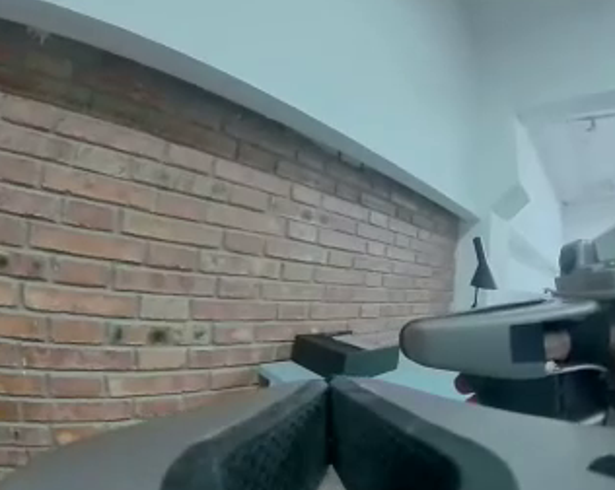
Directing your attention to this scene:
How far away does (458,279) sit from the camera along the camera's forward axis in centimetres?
157.2

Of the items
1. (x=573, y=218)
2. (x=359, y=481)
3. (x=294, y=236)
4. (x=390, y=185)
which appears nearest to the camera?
(x=359, y=481)

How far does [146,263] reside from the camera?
0.605 m

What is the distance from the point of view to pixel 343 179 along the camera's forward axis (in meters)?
0.990

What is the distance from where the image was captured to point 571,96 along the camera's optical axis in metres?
1.201

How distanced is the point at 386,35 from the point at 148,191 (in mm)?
989

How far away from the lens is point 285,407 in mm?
85

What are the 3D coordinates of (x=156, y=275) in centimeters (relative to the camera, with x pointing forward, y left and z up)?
(61.7, 33.4, -6.8)

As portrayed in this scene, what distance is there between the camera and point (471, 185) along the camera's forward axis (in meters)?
1.427

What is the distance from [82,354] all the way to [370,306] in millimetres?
903

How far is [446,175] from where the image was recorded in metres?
1.222

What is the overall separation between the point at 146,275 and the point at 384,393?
0.637 meters

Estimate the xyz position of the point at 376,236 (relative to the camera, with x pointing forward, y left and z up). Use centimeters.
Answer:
(110.3, -26.4, 3.3)

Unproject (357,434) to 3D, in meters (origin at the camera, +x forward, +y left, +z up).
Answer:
(0.086, -0.015, -0.062)

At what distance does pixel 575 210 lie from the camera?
4595 millimetres

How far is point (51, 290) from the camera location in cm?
48.0

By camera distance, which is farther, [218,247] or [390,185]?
[390,185]

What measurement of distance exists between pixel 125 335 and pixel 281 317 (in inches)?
16.05

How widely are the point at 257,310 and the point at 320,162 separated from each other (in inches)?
19.51

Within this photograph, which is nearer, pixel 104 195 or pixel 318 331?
pixel 104 195

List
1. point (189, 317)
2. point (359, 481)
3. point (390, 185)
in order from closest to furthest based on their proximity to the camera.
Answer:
point (359, 481) → point (189, 317) → point (390, 185)

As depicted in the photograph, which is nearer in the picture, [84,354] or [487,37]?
[84,354]

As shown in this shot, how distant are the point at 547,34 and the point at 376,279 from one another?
76.05 inches
